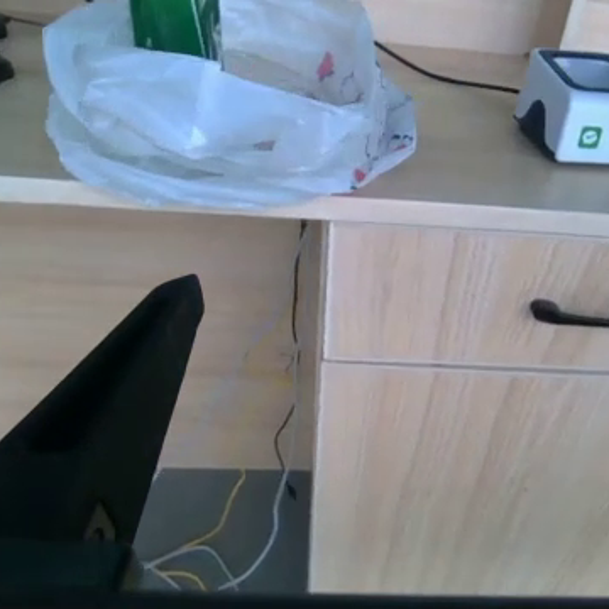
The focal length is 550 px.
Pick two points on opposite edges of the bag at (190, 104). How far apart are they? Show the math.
Real size ≈ 25.2 cm
Edge pixels: (49, 104), (411, 104)
Apparent size = 411 - 49 = 362 px
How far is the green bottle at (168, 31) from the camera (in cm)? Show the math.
Real size ≈ 5.8 cm
Edge pixels: (134, 31), (220, 31)
Apparent size = 220 - 134 = 86 px
Distance = focal length * real size / apparent size = 550 * 5.8 / 86 = 37.1 cm
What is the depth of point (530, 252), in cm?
40.0
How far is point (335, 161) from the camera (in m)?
0.306
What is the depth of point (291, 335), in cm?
100.4
